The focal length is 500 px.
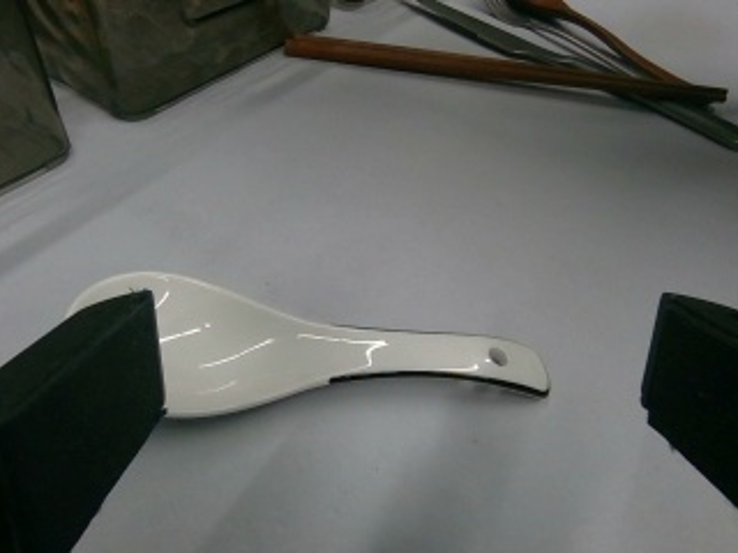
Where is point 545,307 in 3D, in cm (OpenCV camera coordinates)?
(6.1, 1.1, 17.4)

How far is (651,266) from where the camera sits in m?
0.197

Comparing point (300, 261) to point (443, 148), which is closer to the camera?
point (300, 261)

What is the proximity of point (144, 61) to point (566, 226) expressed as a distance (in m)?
0.183

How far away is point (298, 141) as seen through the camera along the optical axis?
0.215 metres

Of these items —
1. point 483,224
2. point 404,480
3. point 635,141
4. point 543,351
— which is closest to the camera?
point 404,480

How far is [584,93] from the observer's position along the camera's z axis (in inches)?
11.24

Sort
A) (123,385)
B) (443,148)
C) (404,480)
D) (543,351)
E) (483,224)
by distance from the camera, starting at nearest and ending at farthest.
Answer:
(123,385), (404,480), (543,351), (483,224), (443,148)

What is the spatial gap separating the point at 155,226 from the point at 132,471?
85 millimetres

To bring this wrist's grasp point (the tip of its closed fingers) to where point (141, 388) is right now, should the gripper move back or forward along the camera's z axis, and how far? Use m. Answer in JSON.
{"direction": "back", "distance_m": 0.035}

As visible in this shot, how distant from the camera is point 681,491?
138 millimetres

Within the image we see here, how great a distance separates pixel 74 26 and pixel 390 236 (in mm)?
145

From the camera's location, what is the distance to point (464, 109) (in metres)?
0.253

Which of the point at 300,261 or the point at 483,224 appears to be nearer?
the point at 300,261

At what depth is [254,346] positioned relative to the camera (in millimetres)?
136

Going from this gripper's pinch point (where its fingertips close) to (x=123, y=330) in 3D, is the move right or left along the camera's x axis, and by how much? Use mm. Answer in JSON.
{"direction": "left", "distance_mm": 44}

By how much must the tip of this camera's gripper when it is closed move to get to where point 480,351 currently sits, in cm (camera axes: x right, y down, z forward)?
(2.4, 1.5, 3.0)

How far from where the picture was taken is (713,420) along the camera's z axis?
0.074 metres

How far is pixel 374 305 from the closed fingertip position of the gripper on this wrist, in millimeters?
52

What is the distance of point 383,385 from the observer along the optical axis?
14.5 centimetres

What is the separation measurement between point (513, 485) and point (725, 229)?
165 mm

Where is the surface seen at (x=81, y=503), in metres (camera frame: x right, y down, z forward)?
(-0.040, 0.031, 0.067)

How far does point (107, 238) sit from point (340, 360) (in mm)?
93

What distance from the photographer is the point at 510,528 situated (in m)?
0.125

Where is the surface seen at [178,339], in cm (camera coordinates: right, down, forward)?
(-5.0, 1.7, 13.0)

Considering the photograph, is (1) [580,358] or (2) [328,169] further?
(2) [328,169]

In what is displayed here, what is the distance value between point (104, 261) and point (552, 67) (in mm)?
243
